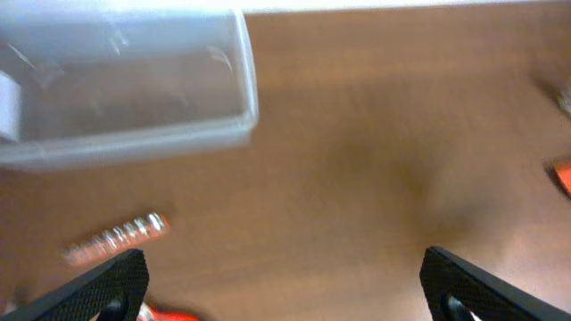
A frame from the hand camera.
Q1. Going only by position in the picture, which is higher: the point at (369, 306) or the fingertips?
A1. The fingertips.

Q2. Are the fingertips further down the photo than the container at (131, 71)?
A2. Yes.

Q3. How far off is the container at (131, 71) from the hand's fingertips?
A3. 17.4 inches.

